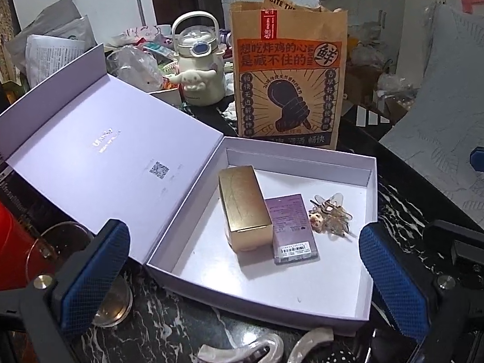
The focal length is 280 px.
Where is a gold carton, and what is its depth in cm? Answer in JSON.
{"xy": [246, 207], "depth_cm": 29.2}
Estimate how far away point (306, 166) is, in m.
0.389
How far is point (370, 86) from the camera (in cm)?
167.2
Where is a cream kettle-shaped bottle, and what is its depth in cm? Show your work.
Position in the image: (198, 61)
Edge pixels: (177, 60), (223, 57)
Size in pixels = sqrt((223 - 177)^2 + (60 - 57)^2) = 46 px
Physical size ≈ 9.0 cm
Distance = focal length * physical size / size in pixels = 280 * 9.0 / 46 = 54.8 cm
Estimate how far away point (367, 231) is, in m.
0.100
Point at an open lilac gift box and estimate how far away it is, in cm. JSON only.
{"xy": [334, 306], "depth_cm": 24.7}
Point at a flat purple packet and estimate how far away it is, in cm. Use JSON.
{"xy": [293, 232], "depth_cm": 31.3}
